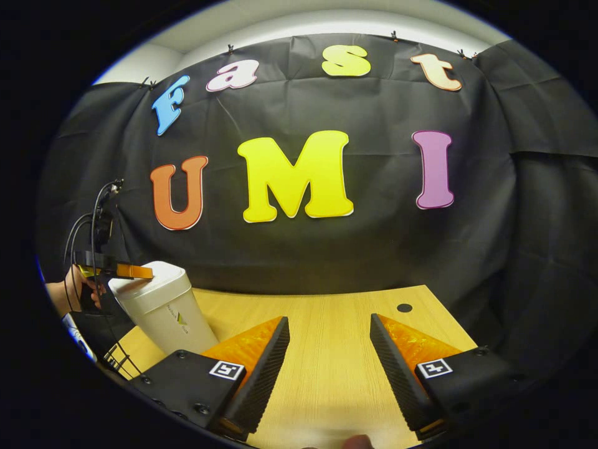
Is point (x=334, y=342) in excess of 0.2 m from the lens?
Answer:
Yep
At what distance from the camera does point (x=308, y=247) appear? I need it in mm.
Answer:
It's about 661 mm away.
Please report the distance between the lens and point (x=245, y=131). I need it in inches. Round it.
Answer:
That's 24 in.
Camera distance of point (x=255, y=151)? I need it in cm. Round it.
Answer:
Maybe 62 cm.
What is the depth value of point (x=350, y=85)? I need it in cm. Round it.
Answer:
54 cm from the camera.
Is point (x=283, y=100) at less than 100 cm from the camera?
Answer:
Yep
